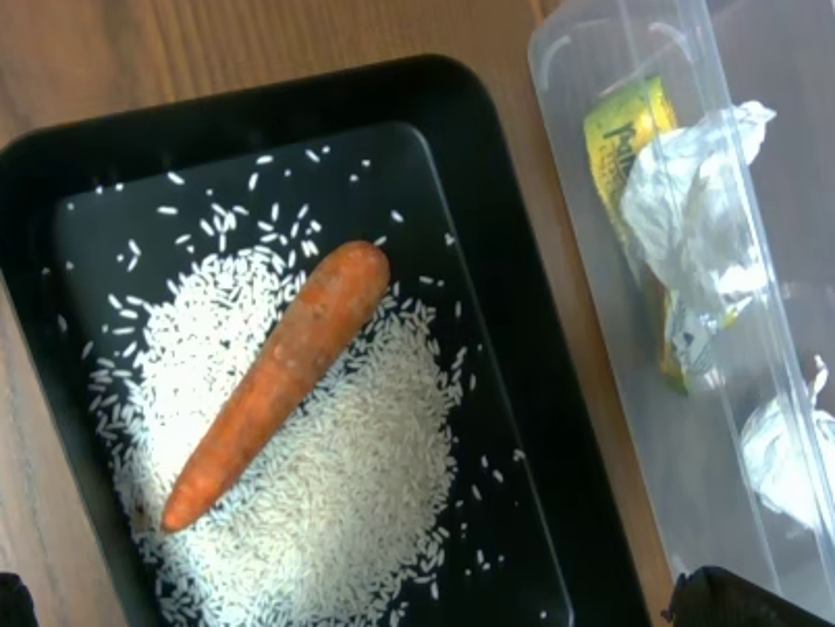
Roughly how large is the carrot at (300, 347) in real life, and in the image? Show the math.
Real span ≈ 12.9 cm
Edge pixels: (164, 530), (376, 247)
Span in pixels = √((376 - 164)² + (530 - 247)²) = 354 px
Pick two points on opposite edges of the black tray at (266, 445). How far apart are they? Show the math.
Real span ≈ 19.2 cm
Edge pixels: (85, 500), (566, 354)
Span in pixels = √((566 - 85)² + (500 - 354)²) = 503 px
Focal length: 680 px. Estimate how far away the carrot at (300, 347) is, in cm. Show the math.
Distance = focal length × real span / span in pixels = 680 × 12.9 / 354 = 24.8 cm
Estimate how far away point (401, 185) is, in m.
0.289
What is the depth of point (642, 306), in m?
0.299
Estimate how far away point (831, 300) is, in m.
0.334
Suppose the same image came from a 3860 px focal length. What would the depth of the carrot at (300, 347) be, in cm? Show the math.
Distance = focal length × real span / span in pixels = 3860 × 12.9 / 354 = 140.7 cm
